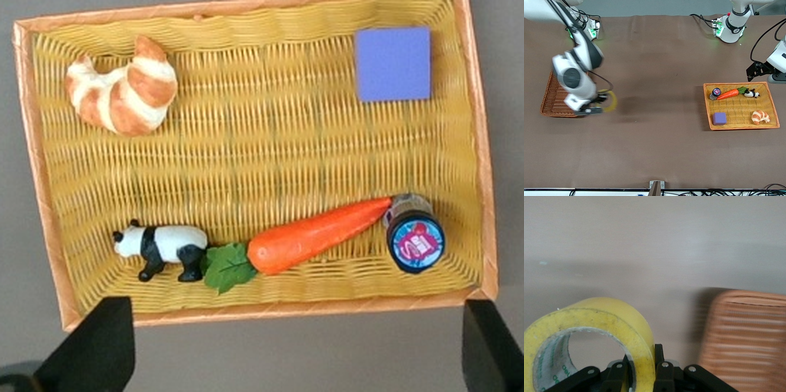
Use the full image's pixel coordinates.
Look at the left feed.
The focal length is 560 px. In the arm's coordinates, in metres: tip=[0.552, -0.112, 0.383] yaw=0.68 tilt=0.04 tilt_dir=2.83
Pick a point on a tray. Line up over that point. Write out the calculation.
Tray: at (41, 188)
Where the gripper would land: (332, 164)
Error right in the image ≈ -0.256 m
Error up in the image ≈ -0.011 m
Image right, in the arm's axes = (cos(yaw), sin(yaw)) = (cos(0.68), sin(0.68)) = (0.778, 0.629)
Image up, in the arm's axes = (-sin(yaw), cos(yaw)) = (-0.629, 0.778)
Move = error right × image right + error up × image up = -0.256 × (0.778, 0.629) + (-0.011) × (-0.629, 0.778) = (-0.192, -0.170) m
Target = tip + move = (0.552, -0.112) + (-0.192, -0.170) = (0.360, -0.282) m
Length of the move = √((-0.192)² + (-0.170)²) = 0.256 m
Lined up before moving (within 0.02 m)? 0.256 ≥ 0.02, so no
